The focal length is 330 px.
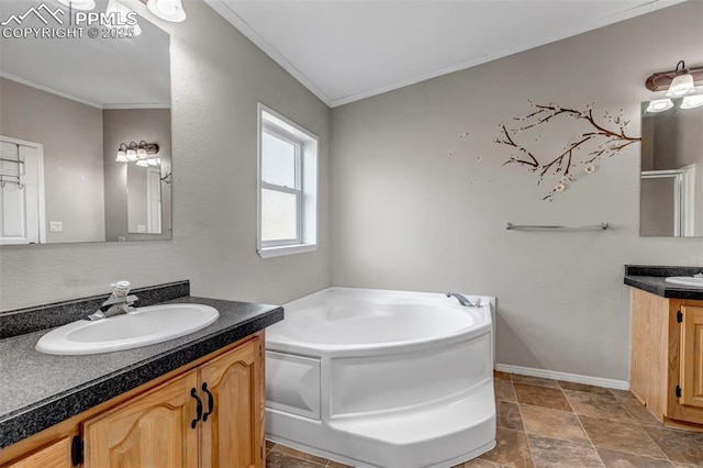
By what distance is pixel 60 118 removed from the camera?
123cm

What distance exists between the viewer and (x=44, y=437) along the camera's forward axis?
69 centimetres

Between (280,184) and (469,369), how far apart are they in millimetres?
2029

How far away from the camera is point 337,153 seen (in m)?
3.43

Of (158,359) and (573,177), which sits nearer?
(158,359)

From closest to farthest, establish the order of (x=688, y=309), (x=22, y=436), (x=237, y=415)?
1. (x=22, y=436)
2. (x=237, y=415)
3. (x=688, y=309)

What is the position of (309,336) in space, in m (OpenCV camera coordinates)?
(-0.34, 0.82, 2.66)

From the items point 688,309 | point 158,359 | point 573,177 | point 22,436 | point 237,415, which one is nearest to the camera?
point 22,436

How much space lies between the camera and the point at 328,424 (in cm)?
178

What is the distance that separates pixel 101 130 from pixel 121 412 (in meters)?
1.09

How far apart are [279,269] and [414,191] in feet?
4.74

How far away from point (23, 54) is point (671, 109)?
3.70 metres

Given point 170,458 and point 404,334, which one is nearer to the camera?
point 170,458

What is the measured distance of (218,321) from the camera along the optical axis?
125 cm

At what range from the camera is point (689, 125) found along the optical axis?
240 centimetres

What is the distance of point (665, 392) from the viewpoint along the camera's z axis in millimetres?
2068

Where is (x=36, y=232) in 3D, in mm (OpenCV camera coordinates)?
(-1093, -6, 1159)

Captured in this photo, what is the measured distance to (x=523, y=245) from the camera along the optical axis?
2803 mm

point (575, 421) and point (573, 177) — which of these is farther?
point (573, 177)

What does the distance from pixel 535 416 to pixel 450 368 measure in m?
0.74

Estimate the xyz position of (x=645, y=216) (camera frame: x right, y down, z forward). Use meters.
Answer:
(2.20, -0.13, 2.49)

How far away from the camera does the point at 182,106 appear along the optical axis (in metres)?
1.73

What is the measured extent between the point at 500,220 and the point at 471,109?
1010 millimetres
